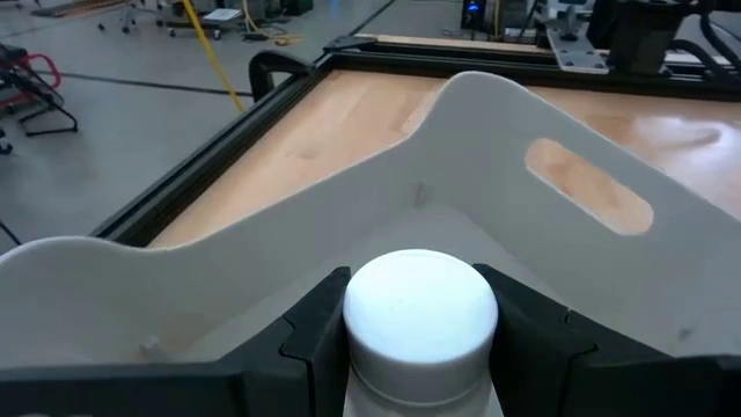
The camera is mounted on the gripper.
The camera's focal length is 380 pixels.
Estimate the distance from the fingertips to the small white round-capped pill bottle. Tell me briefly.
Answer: Distance is 28 mm.
